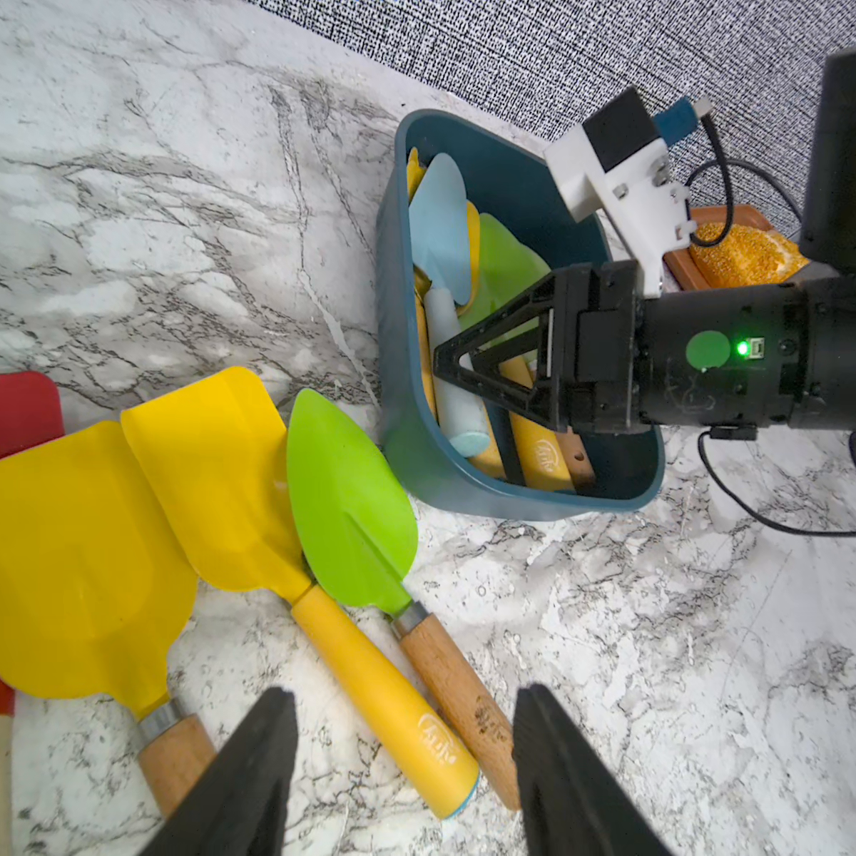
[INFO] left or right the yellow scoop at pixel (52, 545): left
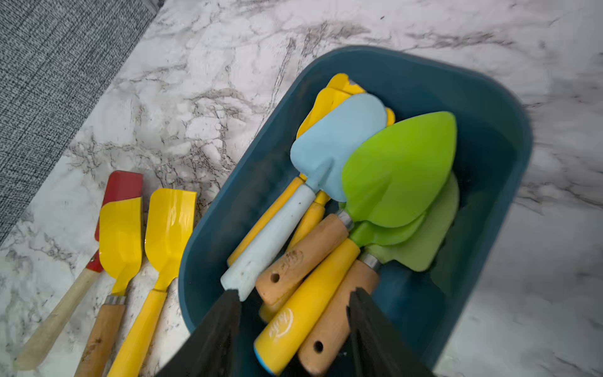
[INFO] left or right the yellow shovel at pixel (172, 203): left
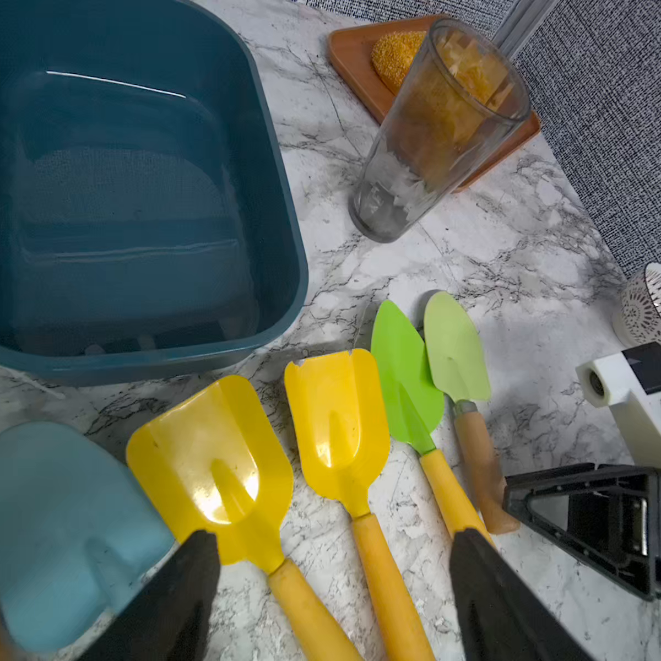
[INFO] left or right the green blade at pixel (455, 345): right
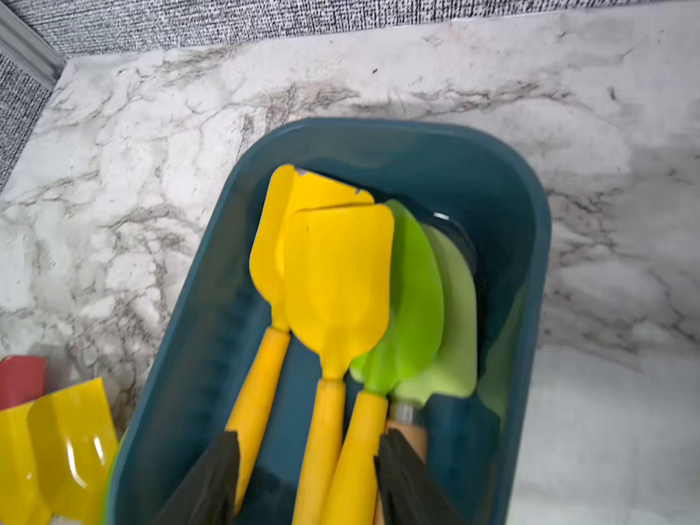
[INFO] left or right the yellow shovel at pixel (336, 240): right
